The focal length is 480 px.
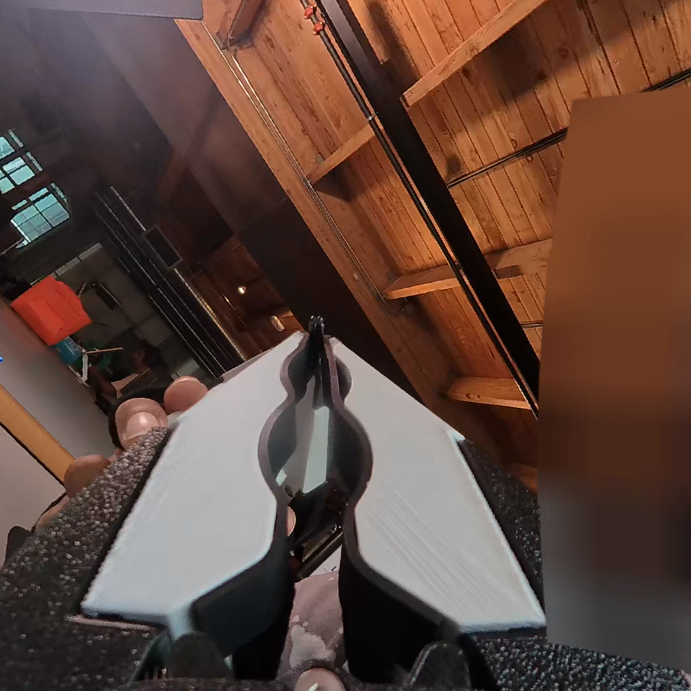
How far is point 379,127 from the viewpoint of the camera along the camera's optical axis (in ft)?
10.584

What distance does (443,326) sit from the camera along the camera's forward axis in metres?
4.682

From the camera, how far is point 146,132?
4898 millimetres

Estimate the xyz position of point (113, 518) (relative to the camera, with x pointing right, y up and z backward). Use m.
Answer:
(-0.038, -0.028, -0.072)

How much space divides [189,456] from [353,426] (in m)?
0.033

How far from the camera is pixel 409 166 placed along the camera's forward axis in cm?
313.8

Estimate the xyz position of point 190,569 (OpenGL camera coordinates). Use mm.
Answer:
(-23, -33, -65)

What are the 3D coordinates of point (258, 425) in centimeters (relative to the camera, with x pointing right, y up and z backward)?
(-1.8, -1.7, -9.6)

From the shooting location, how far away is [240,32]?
13.250 ft

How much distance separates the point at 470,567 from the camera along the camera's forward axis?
6.8 centimetres

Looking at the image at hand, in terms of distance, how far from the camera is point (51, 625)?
5.6cm

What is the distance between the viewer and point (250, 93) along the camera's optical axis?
404.8 centimetres

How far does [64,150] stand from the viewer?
5041mm
